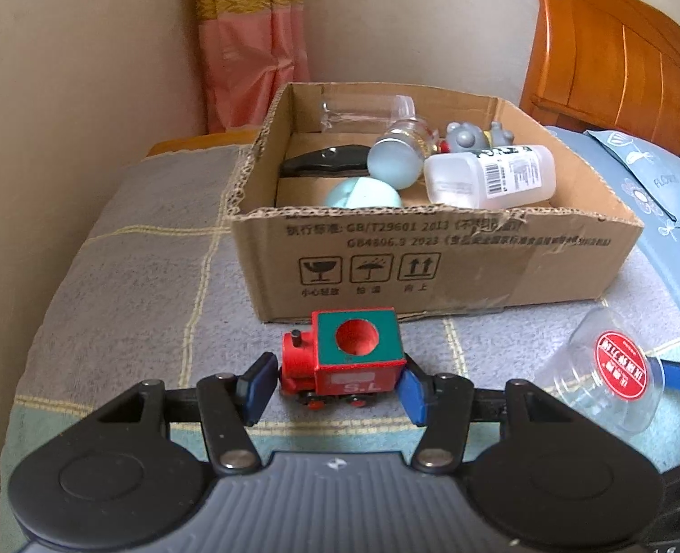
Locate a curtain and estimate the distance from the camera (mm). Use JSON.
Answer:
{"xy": [249, 54], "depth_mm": 544}

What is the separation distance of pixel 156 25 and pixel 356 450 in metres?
0.622

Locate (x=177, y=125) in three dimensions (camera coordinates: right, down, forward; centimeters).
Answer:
(-30.6, -28.6, 53.6)

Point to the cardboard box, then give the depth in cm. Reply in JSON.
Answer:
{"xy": [430, 258], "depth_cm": 15.3}

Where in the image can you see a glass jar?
[396,156]

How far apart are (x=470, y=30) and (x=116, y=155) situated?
984 millimetres

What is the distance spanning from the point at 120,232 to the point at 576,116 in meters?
1.124

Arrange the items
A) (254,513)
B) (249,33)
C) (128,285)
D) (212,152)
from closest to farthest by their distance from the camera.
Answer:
(254,513) → (128,285) → (212,152) → (249,33)

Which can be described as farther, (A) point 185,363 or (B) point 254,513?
(A) point 185,363

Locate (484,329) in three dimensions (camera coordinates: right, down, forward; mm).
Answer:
(87, 32, 187)

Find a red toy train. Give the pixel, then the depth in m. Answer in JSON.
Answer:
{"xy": [340, 365], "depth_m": 0.117}

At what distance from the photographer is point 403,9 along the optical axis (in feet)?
2.344

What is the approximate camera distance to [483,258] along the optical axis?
15.6 centimetres

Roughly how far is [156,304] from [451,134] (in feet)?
0.915

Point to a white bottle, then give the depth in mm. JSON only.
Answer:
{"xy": [493, 176], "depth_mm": 184}

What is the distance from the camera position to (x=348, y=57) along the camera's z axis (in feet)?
2.704

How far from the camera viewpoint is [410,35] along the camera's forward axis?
77.6 cm

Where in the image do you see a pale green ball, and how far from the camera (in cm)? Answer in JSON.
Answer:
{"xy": [363, 194], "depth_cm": 20.7}

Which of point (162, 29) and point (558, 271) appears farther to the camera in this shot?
point (162, 29)

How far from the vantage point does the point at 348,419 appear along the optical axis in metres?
0.151

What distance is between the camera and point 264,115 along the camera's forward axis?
62.3 centimetres

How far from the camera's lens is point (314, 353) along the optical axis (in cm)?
12.1

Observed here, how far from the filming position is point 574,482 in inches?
1.69
